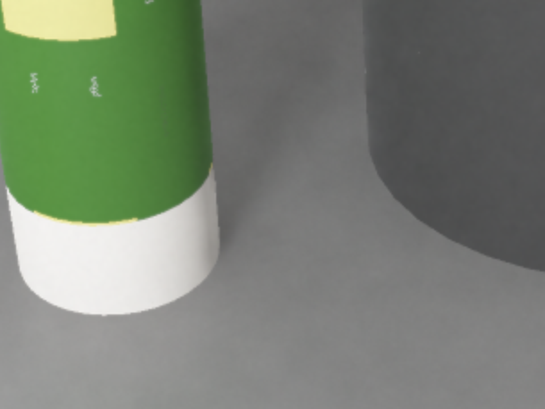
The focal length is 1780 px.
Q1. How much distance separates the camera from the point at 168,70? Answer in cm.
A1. 59.4

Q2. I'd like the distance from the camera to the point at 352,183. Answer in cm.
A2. 70.0

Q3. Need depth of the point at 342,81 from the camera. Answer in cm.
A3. 76.1

